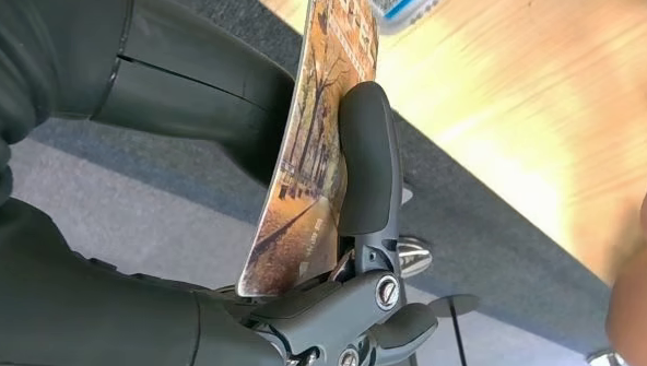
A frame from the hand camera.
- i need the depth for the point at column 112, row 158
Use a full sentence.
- In this image, the depth of the point at column 112, row 158 is roughly 1.35 meters.
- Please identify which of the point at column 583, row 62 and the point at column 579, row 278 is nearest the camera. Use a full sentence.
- Out of the point at column 583, row 62 and the point at column 579, row 278, closest to the camera is the point at column 583, row 62.
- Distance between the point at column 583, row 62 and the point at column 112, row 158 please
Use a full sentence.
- The distance of the point at column 583, row 62 from the point at column 112, row 158 is about 1.33 meters.
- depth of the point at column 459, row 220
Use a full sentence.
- The point at column 459, row 220 has a depth from the camera of 1.79 meters.
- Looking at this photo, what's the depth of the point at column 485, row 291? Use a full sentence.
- The point at column 485, row 291 appears at a camera distance of 2.34 meters.
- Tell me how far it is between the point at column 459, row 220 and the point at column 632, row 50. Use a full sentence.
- In the real scene, the point at column 459, row 220 and the point at column 632, row 50 are separated by 1.60 meters, point to point.
